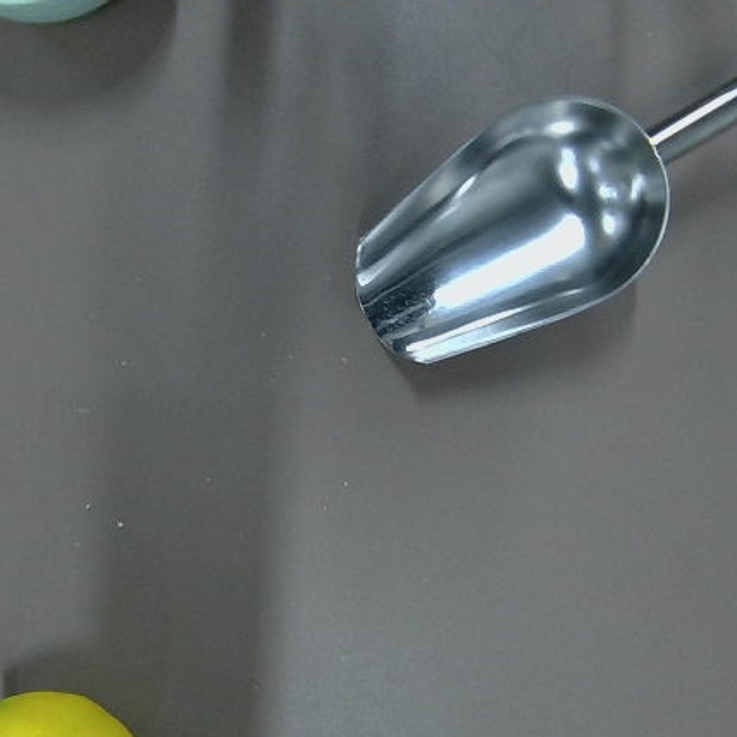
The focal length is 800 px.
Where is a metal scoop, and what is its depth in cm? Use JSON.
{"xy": [541, 216], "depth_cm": 38.1}
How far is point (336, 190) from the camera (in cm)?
41.7
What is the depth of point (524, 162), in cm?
38.0
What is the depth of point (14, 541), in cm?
42.0
